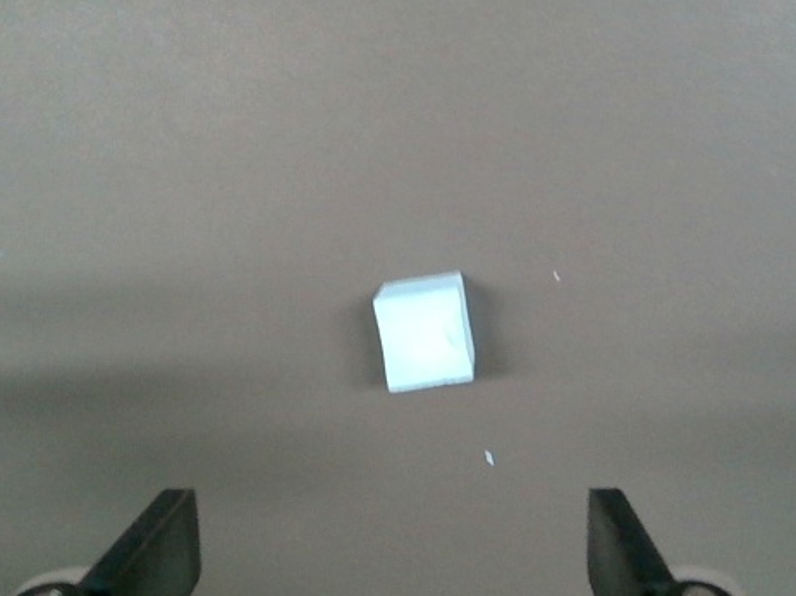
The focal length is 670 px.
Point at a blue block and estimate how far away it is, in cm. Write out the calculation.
Position in the image: (422, 313)
Opposite edges: (380, 339), (468, 325)
Span in the image = sqrt((468 - 380)^2 + (339 - 325)^2) = 89 px
Actual span: about 5.9 cm
Distance from the camera = focal length * actual span / span in the image = 670 * 5.9 / 89 = 44.4 cm
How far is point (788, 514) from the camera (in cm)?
50.7
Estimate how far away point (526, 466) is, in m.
0.512
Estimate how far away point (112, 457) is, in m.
0.531
